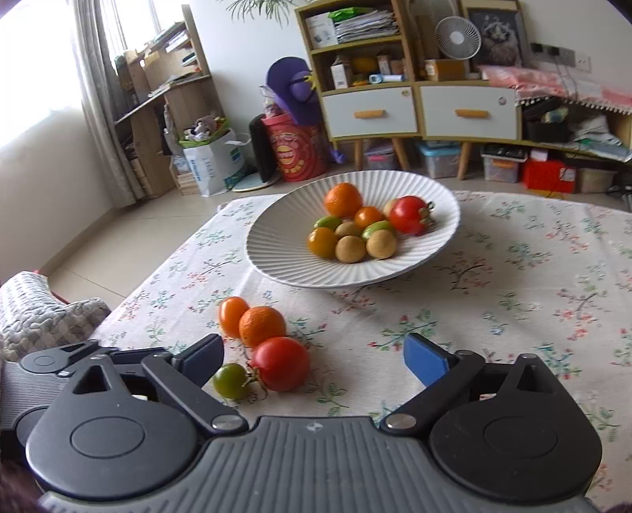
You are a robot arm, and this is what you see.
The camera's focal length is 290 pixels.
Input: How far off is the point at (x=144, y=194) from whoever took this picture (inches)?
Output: 75.8 in.
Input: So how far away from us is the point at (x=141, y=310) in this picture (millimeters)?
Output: 316 mm.
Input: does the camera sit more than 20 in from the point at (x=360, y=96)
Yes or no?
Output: Yes.
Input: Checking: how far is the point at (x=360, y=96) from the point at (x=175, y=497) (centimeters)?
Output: 117.1 cm.
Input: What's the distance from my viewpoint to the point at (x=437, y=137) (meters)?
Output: 0.946 m.
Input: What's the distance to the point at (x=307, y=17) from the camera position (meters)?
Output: 0.838 m.
